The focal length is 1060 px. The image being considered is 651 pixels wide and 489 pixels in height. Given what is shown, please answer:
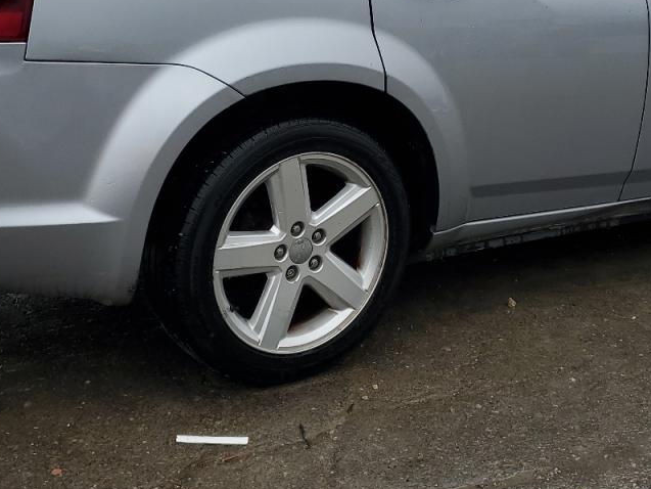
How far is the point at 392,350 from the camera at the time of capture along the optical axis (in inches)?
125

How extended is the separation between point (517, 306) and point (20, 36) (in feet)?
6.37

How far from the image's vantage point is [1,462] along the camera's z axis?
8.24ft

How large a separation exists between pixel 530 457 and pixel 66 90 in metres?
1.39

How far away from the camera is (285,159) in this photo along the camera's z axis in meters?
2.69

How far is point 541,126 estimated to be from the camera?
124 inches

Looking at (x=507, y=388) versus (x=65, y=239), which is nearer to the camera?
(x=65, y=239)

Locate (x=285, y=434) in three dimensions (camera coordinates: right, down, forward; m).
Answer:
(-0.10, 0.47, 2.69)

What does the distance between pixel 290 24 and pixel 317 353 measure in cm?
90

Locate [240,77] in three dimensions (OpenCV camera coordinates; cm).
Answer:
(-20, -40, 251)

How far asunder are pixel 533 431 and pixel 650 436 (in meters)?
0.29

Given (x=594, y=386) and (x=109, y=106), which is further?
(x=594, y=386)

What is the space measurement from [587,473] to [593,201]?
1.17m

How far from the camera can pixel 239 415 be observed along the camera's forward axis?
2766 mm

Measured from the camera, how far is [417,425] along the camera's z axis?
2.74 metres

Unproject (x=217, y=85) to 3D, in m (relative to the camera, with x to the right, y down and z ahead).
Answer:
(-0.25, -0.37, 2.48)

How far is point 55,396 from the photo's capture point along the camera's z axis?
2.83 meters

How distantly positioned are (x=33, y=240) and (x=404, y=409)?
3.44 feet

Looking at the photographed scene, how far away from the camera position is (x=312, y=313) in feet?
9.87

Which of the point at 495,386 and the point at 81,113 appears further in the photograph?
the point at 495,386

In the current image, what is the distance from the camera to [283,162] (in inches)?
106
